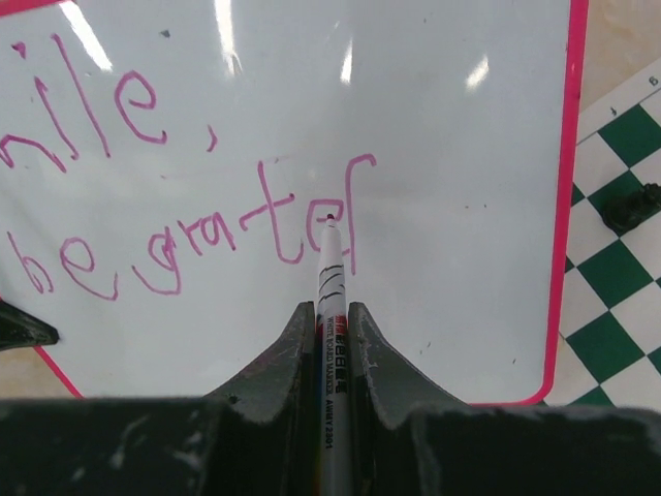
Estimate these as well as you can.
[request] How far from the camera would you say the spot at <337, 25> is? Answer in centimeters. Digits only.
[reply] 17.6
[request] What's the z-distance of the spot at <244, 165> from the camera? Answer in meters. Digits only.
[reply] 0.219
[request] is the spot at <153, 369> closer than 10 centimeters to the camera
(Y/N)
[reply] N.
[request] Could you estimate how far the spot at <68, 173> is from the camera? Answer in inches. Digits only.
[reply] 9.3
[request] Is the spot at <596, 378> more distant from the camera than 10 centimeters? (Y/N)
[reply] Y.
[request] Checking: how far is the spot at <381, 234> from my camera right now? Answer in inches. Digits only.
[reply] 9.0
